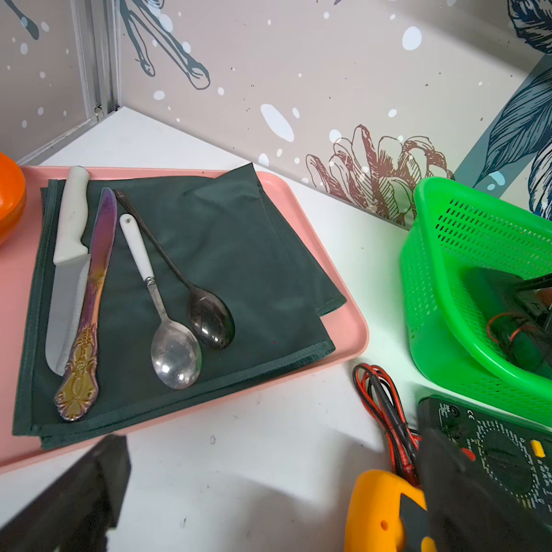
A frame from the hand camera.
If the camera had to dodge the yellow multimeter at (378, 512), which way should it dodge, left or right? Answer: Left
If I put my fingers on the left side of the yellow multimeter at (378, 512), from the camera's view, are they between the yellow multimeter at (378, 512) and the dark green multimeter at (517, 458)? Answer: No
